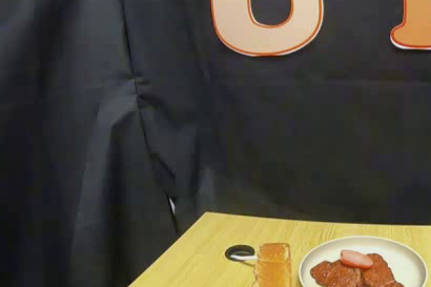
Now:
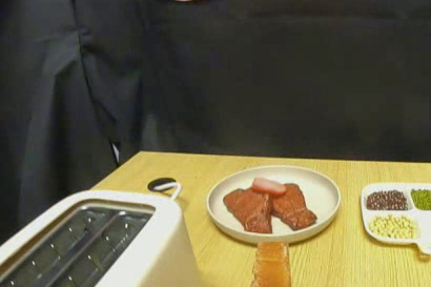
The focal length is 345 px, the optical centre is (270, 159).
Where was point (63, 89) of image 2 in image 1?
[119, 142]
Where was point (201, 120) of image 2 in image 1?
[265, 178]
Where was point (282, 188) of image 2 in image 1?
[369, 261]
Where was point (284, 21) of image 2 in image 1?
[359, 83]
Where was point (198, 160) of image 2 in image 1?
[271, 225]
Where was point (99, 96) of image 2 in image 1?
[157, 148]
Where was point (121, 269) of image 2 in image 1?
out of view
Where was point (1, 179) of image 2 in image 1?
[53, 232]
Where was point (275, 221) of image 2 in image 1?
out of view
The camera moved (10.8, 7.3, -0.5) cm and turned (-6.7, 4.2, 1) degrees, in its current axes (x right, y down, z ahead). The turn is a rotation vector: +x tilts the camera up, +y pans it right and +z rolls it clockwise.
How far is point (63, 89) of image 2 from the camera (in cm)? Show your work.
In image 1: (119, 142)
Lens distortion: too large to triangulate
Depth ~ 77.5 cm
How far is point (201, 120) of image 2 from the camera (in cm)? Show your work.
In image 1: (265, 178)
Lens distortion: too large to triangulate
Depth ~ 90.9 cm
